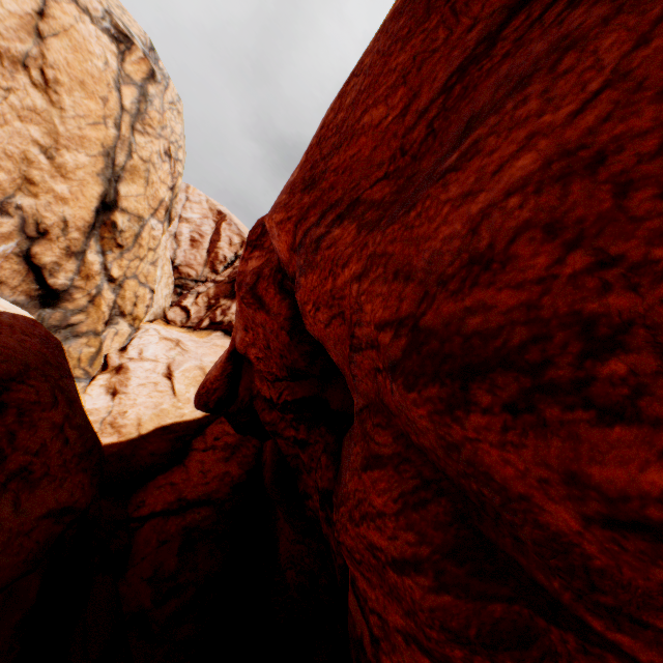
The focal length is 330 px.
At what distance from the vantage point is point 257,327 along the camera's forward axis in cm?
644

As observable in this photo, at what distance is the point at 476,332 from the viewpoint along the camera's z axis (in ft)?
5.20

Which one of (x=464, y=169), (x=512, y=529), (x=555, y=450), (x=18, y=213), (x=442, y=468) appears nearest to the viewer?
(x=555, y=450)

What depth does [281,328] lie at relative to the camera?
16.9 feet

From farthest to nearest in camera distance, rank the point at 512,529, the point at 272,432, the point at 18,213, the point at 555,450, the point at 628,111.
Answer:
1. the point at 18,213
2. the point at 272,432
3. the point at 512,529
4. the point at 628,111
5. the point at 555,450

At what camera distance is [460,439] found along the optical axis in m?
1.65

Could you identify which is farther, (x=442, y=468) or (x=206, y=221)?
(x=206, y=221)

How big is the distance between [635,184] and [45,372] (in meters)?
5.35

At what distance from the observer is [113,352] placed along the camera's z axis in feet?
62.2

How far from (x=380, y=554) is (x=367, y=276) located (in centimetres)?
220

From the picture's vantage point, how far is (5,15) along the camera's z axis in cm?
1102

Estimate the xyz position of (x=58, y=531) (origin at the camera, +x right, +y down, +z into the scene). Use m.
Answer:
(-3.63, 2.66, 4.40)

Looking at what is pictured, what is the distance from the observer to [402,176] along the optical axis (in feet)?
9.16

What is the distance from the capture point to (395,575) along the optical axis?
2430 millimetres

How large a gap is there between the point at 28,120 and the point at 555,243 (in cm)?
1845

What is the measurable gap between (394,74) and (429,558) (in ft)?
12.7

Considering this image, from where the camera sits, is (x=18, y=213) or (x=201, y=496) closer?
(x=18, y=213)

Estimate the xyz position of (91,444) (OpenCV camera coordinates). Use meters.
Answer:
(-3.23, 1.53, 4.46)

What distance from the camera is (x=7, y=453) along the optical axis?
147 inches

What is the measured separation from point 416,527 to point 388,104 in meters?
3.47

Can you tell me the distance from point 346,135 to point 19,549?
6.16 meters

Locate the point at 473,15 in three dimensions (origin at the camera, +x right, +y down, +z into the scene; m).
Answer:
(1.08, -2.40, 2.52)

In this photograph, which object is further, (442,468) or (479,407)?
(442,468)
